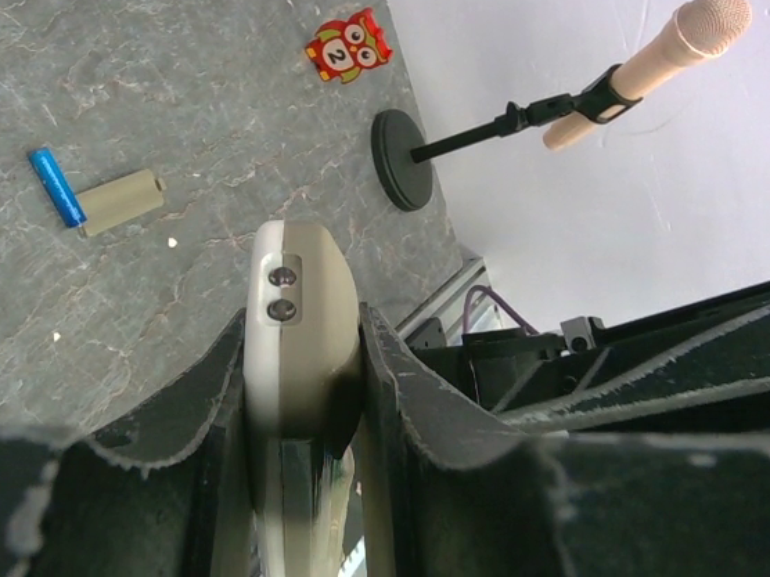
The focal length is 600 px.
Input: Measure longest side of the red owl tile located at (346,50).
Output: 2.7 inches.
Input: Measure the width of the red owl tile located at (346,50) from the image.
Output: 2.0 inches.
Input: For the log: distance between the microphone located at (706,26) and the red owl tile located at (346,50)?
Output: 11.2 inches.
